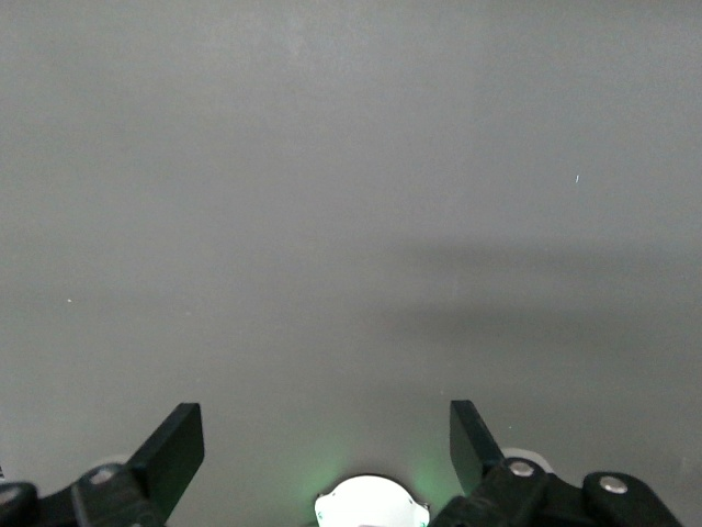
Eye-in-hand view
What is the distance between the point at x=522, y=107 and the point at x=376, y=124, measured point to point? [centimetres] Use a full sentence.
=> The direct distance between the point at x=522, y=107 and the point at x=376, y=124 works out to 17.0 cm.
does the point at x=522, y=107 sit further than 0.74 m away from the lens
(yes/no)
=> no
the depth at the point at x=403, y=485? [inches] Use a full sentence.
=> The camera sees the point at x=403, y=485 at a depth of 26.4 in.
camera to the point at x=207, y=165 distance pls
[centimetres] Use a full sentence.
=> In this image, the depth of the point at x=207, y=165 is roughly 54.8 cm.
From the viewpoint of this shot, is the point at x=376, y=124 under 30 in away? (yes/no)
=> yes
